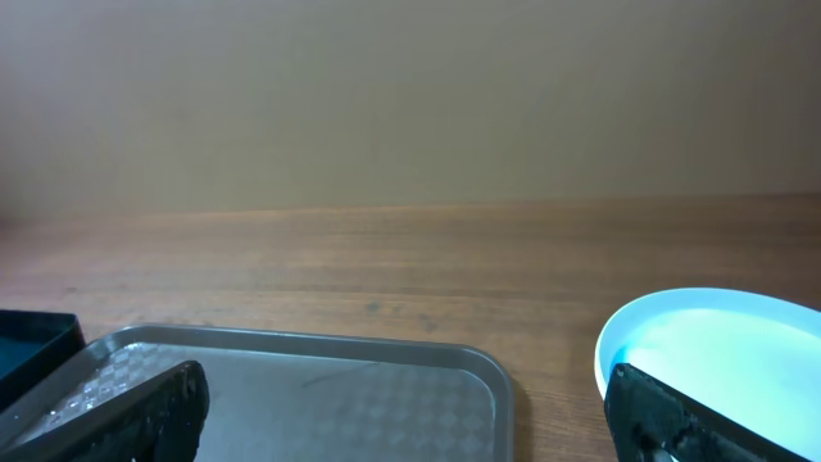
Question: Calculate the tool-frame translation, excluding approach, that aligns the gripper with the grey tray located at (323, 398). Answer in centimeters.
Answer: 6.6 cm to the left, then 18.4 cm down

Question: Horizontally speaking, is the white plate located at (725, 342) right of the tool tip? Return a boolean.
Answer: True

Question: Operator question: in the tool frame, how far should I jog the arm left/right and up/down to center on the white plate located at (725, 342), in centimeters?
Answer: 24.3 cm to the right, then 13.8 cm down

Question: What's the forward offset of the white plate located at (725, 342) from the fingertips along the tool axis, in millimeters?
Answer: ~182 mm

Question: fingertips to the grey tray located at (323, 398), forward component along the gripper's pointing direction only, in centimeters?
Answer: ~16.9 cm

